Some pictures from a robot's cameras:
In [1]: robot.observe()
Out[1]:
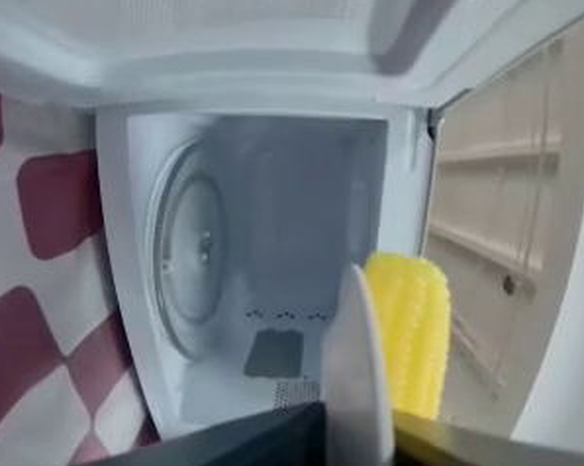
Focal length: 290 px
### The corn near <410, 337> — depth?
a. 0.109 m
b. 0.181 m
a

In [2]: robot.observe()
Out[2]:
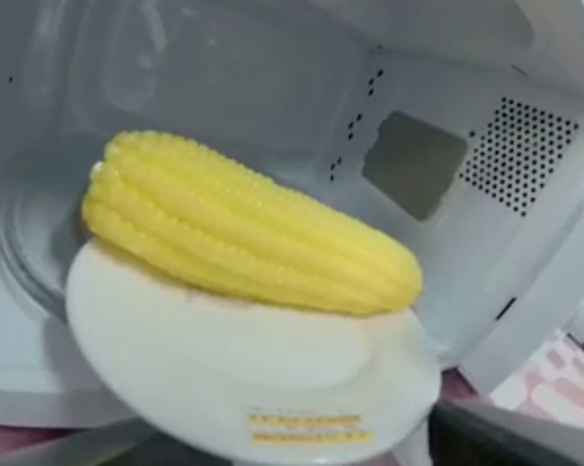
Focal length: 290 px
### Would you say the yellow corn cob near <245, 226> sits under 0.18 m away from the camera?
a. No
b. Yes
b

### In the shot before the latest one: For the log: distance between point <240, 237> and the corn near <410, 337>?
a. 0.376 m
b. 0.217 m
a

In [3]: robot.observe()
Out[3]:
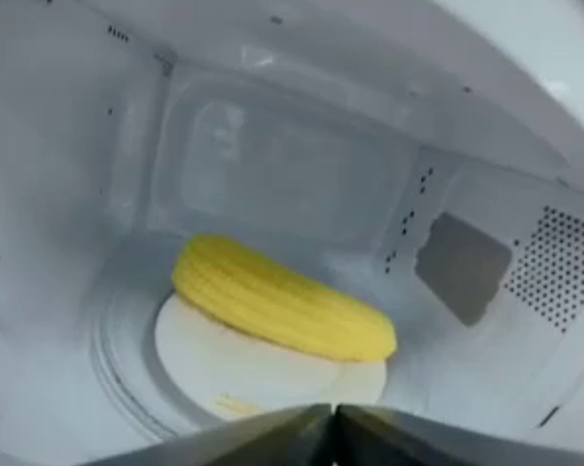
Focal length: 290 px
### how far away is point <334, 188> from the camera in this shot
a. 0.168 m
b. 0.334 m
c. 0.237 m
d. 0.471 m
b

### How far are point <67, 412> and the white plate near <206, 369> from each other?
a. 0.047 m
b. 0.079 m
b

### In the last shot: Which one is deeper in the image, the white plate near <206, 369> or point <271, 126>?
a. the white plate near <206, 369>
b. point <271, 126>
b

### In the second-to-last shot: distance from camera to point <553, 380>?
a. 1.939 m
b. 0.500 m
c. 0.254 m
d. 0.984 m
c

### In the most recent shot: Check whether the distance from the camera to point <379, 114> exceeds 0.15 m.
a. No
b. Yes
b

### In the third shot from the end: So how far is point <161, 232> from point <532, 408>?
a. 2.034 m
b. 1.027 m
a

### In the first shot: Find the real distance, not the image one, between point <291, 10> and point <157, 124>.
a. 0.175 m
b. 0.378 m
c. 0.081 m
a

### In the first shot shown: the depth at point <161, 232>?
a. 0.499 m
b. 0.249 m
b

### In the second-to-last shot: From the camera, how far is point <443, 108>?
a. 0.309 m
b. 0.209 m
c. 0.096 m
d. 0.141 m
b

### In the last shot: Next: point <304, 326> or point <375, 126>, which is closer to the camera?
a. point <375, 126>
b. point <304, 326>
b

